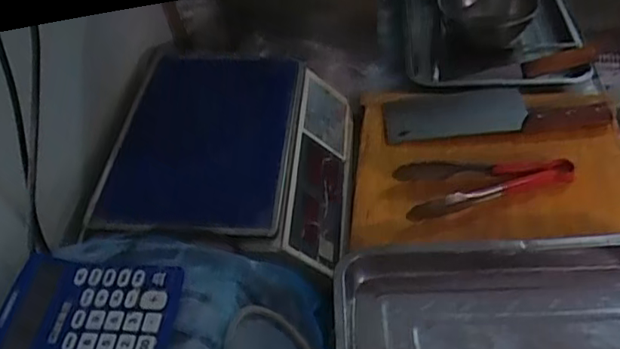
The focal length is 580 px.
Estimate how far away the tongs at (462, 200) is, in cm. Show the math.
Edge pixels: (408, 211), (573, 180)
Actual span: about 21.6 cm
Apparent span = sqrt((573 - 408)^2 + (211 - 180)^2) = 168 px
Depth = focal length * actual span / apparent span = 580 * 21.6 / 168 = 74.6 cm
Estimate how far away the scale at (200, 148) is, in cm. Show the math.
Edge pixels: (101, 174), (349, 211)
Actual span: about 33.6 cm
Apparent span = sqrt((349 - 101)^2 + (211 - 174)^2) = 251 px
Depth = focal length * actual span / apparent span = 580 * 33.6 / 251 = 77.6 cm
